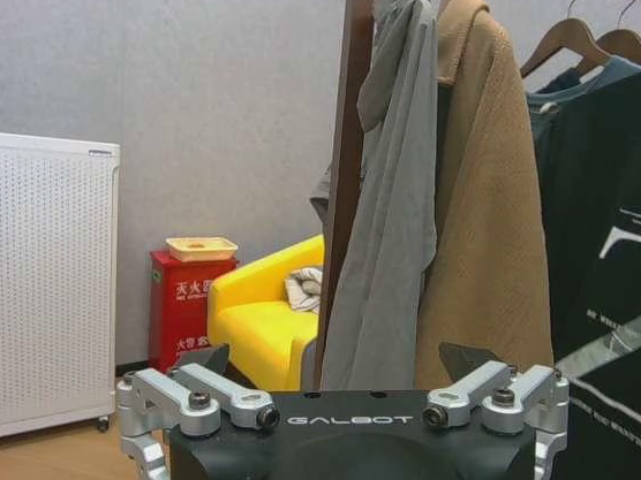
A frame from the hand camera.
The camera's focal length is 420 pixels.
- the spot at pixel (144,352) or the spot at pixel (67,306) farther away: The spot at pixel (144,352)
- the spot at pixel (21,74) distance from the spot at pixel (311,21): 135 cm
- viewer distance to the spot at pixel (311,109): 225 cm
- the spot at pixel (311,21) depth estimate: 213 cm
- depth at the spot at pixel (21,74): 148 cm
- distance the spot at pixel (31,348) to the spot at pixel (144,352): 61 cm
